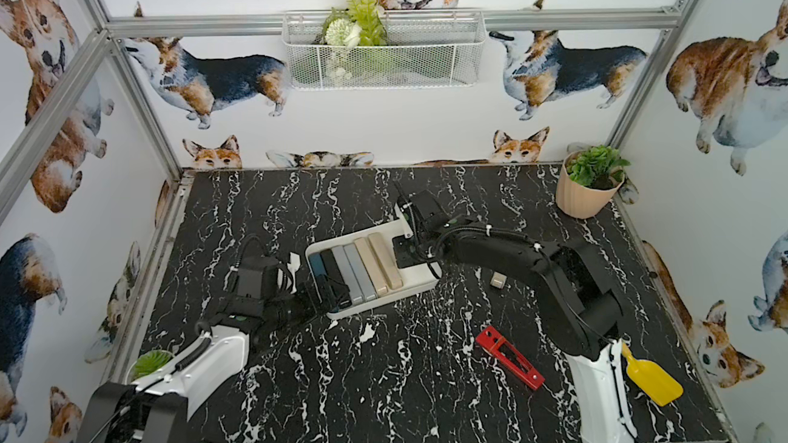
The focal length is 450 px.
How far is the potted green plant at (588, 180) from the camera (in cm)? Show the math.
Edge pixels: (567, 214), (609, 146)
True span ~ 18.5 cm
Span in the image = sqrt((609 - 567)**2 + (214 - 146)**2) = 80 px
Depth = focal length * true span / span in the image = 450 * 18.5 / 80 = 104.1 cm
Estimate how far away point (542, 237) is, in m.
1.095
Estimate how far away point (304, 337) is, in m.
0.937
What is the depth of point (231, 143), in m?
1.208
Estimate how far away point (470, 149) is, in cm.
126.1
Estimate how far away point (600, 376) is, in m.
0.596
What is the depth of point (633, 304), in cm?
97.6
